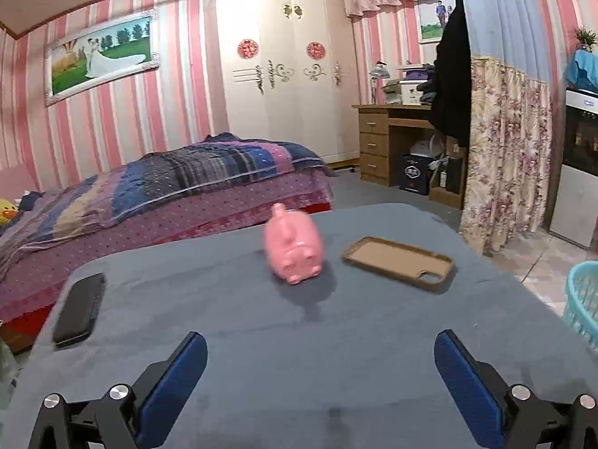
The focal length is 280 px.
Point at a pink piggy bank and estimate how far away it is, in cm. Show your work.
Location: (294, 252)
Edge pixels: (275, 203), (306, 279)
Span in the image = √((306 - 275)² + (279 - 203)²) = 82 px
Actual span ≈ 10.0 cm
Distance from the camera = focal length × actual span / span in the image = 280 × 10.0 / 82 = 34.1 cm
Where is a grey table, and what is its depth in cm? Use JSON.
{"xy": [274, 421], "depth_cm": 19.1}
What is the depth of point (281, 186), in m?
1.248
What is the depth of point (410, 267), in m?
0.356
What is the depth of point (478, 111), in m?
0.886
